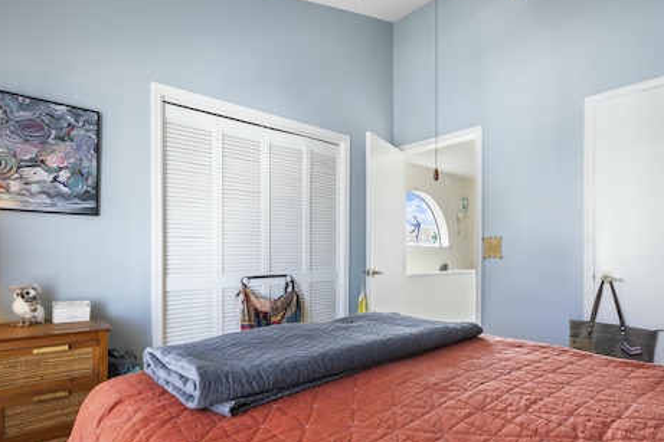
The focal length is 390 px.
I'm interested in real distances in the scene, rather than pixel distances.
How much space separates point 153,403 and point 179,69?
2.26 metres

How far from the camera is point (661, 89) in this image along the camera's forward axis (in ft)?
7.76

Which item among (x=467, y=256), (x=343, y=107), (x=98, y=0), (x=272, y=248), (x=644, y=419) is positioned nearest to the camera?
(x=644, y=419)

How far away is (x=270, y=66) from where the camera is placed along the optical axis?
121 inches

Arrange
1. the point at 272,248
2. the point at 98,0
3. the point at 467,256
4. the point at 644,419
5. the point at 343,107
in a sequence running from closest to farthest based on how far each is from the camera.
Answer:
the point at 644,419, the point at 98,0, the point at 272,248, the point at 343,107, the point at 467,256

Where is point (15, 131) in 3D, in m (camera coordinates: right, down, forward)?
(-1.62, -0.45, 1.99)

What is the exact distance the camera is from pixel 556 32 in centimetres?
282

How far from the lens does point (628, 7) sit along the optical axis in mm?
2525

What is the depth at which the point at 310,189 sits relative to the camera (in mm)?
3255

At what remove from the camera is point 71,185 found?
2132mm

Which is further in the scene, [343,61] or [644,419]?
[343,61]

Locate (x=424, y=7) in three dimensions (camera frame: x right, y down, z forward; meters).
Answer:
(0.80, -1.86, 3.65)

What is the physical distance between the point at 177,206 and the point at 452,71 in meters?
2.45

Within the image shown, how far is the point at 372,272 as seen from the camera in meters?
3.21

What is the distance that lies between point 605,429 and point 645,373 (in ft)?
1.81

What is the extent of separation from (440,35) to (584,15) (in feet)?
3.62

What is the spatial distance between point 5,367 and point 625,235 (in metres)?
3.32

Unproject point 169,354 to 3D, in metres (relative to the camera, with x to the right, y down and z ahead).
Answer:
(-0.46, 0.38, 1.07)

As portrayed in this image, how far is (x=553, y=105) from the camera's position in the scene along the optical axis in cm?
280

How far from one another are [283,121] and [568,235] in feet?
7.12

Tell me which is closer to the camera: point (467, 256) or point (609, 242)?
point (609, 242)

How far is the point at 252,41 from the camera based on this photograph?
2.97 meters

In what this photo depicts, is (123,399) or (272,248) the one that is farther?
(272,248)
